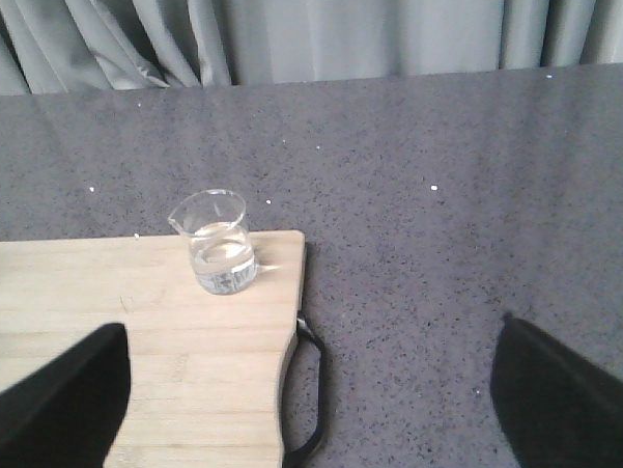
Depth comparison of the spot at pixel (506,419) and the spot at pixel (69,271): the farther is the spot at pixel (69,271).
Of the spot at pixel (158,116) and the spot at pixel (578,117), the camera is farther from the spot at pixel (158,116).
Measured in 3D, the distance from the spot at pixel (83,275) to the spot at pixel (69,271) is 1.4 cm.
